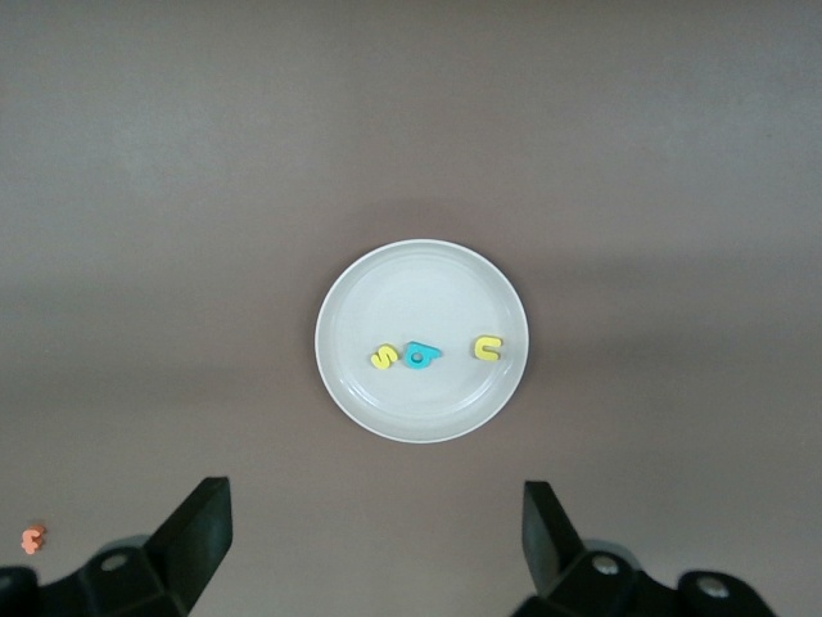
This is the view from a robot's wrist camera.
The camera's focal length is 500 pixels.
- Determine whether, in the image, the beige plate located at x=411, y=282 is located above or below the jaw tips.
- In the image, the beige plate located at x=411, y=282 is above the jaw tips.
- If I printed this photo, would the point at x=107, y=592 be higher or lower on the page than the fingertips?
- The point at x=107, y=592 is lower in the photo.
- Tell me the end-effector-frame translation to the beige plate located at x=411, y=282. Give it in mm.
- Move the gripper 11 mm to the right, 50 mm up and 315 mm forward.
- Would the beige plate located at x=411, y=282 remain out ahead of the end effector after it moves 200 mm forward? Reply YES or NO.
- YES
